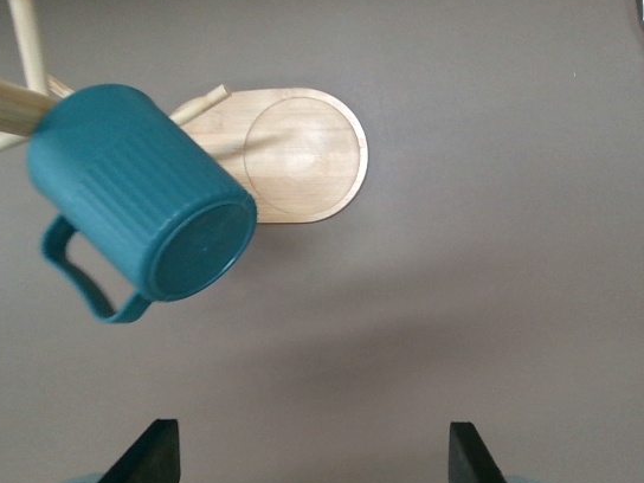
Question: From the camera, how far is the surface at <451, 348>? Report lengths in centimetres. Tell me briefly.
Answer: Measured from the camera, the surface at <451, 348> is 48.9 cm away.

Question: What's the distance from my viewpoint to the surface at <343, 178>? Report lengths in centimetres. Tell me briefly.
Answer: The camera is separated from the surface at <343, 178> by 47.4 cm.

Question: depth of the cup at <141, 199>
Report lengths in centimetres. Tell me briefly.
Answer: From where the picture was taken, the cup at <141, 199> is about 21.8 cm away.

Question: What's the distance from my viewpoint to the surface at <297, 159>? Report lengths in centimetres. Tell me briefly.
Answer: In this image, the depth of the surface at <297, 159> is roughly 47.6 cm.

